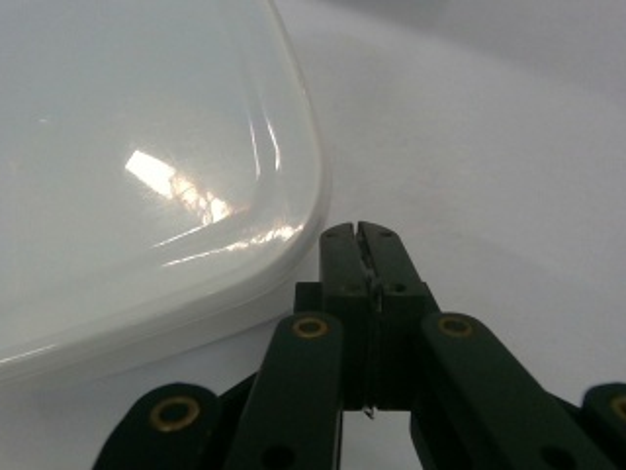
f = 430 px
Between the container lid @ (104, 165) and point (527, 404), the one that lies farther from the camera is the container lid @ (104, 165).
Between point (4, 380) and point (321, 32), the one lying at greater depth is point (321, 32).
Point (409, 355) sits 7.7cm from the camera.
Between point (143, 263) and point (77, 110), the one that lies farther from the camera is point (77, 110).
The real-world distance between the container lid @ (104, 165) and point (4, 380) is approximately 8.6cm.
